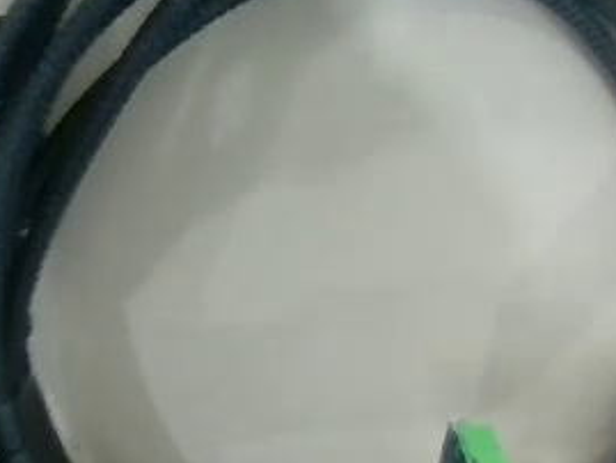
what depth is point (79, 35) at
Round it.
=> 11 cm.
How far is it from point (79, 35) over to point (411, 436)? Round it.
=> 10 cm.
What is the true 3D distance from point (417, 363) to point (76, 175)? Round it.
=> 7 cm.
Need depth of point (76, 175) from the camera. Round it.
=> 12 cm.
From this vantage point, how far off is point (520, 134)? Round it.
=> 14 cm.
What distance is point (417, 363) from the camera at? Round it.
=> 16 cm.
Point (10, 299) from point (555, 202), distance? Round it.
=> 10 cm.
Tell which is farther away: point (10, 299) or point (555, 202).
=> Point (555, 202).
